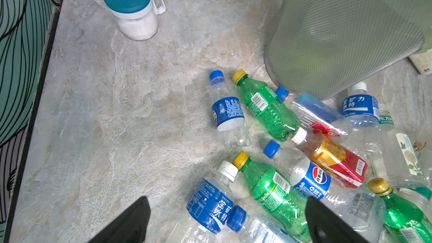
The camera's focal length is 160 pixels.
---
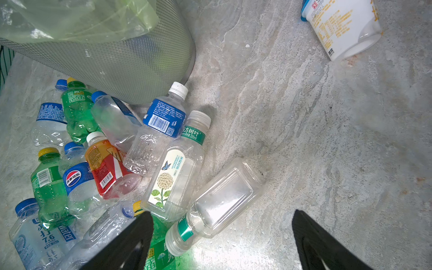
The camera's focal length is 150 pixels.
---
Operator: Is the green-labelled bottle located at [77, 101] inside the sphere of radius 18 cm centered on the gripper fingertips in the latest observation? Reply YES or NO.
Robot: NO.
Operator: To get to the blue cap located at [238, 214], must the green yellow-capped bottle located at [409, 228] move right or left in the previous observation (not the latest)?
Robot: Left.
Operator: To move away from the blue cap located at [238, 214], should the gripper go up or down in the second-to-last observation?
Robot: Up.
